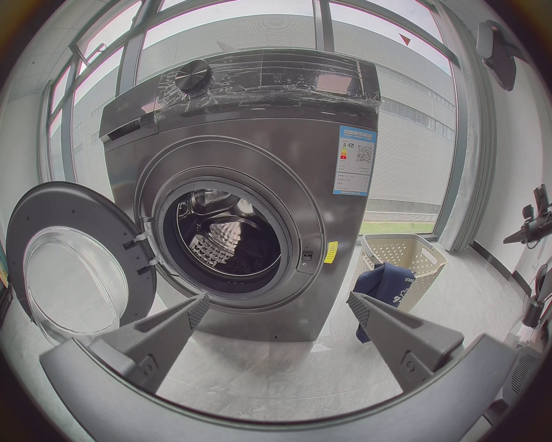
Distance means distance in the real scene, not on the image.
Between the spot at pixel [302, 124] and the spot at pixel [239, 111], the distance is 10 cm.
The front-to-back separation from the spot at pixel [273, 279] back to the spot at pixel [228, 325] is 11 cm.
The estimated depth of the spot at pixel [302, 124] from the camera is 20 cm.
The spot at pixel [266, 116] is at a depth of 19 cm.
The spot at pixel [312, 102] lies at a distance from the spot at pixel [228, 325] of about 64 cm.
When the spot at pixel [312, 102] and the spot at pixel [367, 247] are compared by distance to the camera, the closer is the spot at pixel [312, 102].
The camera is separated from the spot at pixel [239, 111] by 19 cm.
